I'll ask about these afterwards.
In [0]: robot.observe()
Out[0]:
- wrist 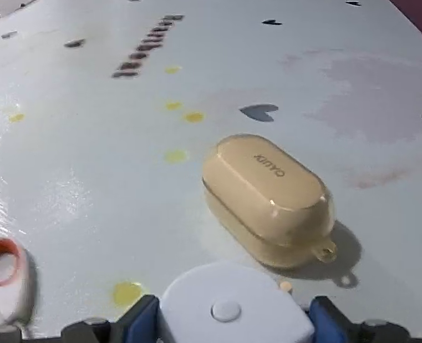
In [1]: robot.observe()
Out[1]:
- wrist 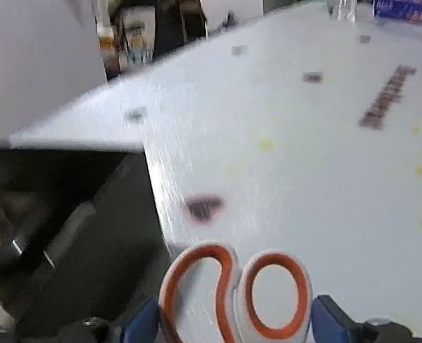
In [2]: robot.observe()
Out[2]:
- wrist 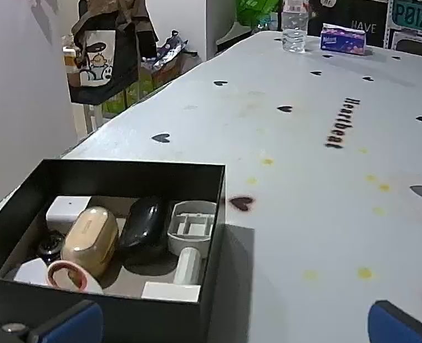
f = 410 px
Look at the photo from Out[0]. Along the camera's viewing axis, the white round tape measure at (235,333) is 0.125 m out.
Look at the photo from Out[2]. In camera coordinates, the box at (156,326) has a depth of 0.266 m.
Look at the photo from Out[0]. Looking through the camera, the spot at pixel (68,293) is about 0.183 m away.
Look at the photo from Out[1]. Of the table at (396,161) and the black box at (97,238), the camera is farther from the table.
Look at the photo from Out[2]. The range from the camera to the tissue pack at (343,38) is 1.010 m.
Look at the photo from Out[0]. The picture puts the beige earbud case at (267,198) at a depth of 0.176 m.
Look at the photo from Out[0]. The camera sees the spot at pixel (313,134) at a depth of 0.287 m.
